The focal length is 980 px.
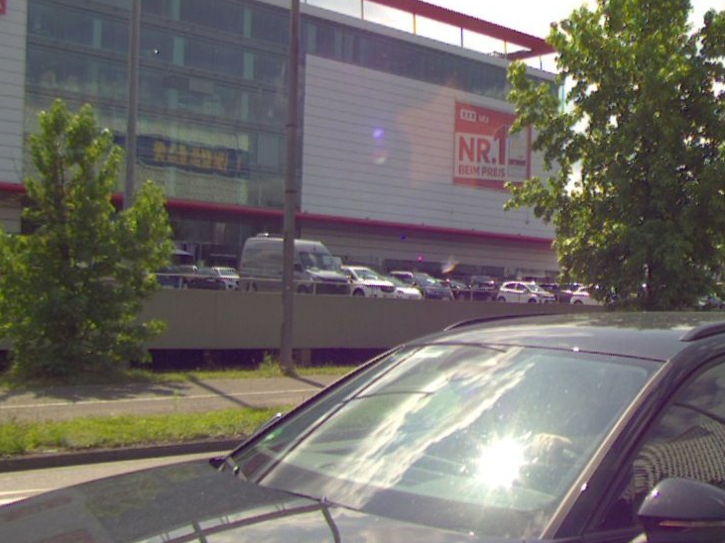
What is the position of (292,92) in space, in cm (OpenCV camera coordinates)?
(-118, -295, 1713)

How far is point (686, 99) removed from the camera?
79.8ft

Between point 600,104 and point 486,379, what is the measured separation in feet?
73.2

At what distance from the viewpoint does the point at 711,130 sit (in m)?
24.4

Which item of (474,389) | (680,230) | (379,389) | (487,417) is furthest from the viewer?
(680,230)

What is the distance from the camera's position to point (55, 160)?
1583cm

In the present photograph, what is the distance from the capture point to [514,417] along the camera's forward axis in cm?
416

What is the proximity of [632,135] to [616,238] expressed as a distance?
2805mm

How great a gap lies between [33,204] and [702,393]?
45.9ft

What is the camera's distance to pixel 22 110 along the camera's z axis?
73.0 metres

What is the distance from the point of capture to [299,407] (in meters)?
3.54

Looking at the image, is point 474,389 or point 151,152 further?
point 151,152

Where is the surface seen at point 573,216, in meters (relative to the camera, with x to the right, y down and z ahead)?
(5.64, -1.41, 25.88)

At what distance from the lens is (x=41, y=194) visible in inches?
618

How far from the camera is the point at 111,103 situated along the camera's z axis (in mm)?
77593

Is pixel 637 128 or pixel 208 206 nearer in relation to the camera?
pixel 637 128

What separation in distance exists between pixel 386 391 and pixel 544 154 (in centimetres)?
2217

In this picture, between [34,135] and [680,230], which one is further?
[680,230]

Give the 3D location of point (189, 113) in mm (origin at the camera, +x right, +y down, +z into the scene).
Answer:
(-13719, -12212, 80988)

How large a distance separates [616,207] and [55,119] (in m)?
14.8

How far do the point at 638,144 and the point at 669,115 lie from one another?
983 millimetres

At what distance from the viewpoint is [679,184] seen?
2411 cm

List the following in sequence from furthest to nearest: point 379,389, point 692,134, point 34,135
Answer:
point 692,134 → point 34,135 → point 379,389
